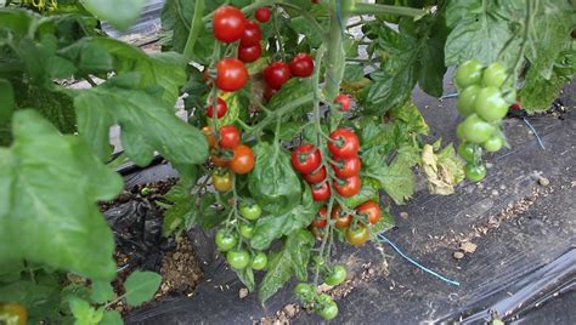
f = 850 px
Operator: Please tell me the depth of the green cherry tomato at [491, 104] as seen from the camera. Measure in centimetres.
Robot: ~67.1 centimetres
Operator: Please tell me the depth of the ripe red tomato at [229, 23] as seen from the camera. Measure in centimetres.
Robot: ~78.2 centimetres
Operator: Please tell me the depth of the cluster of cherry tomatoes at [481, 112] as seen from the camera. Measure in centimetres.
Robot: ~67.9 centimetres
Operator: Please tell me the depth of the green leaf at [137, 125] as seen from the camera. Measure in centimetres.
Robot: ~70.9 centimetres
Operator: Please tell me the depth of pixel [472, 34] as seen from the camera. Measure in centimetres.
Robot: ~87.6 centimetres
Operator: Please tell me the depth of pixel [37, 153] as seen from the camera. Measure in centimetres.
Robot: ~56.8 centimetres
